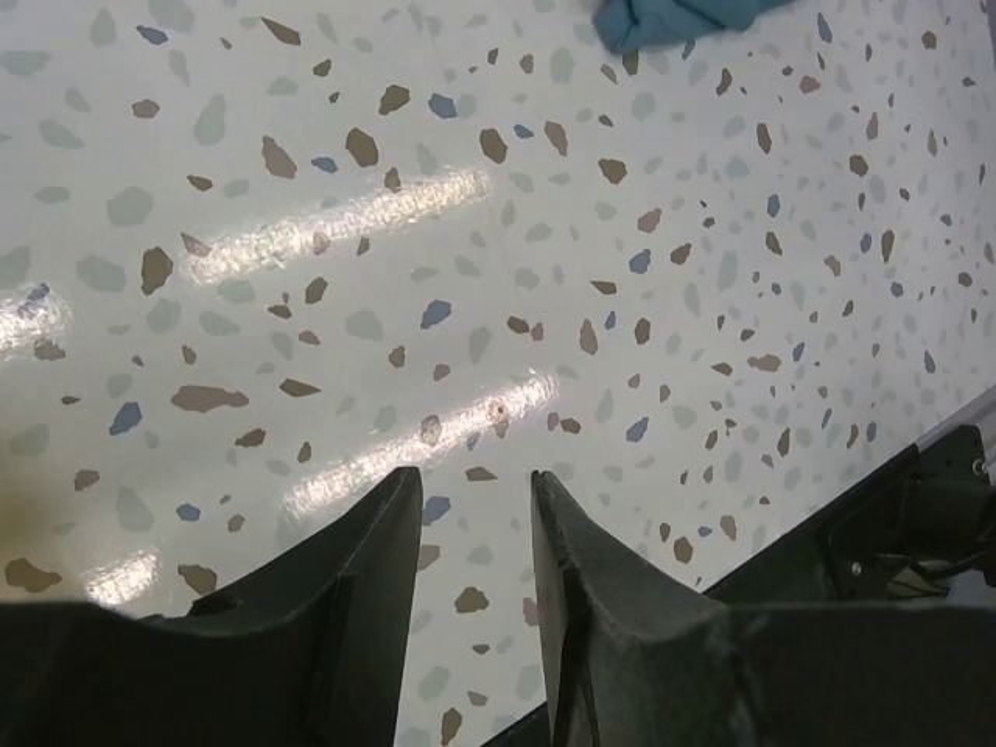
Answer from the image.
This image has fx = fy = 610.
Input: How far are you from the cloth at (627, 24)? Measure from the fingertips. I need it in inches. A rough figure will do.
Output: 12 inches
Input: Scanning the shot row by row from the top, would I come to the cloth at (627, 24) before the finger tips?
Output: yes
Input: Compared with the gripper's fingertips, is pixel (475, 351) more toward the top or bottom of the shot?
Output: top
